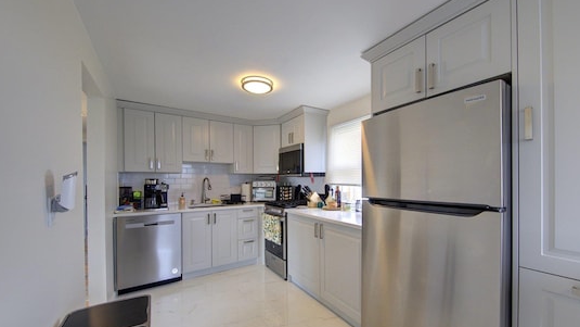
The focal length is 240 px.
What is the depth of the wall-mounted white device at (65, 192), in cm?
97.4
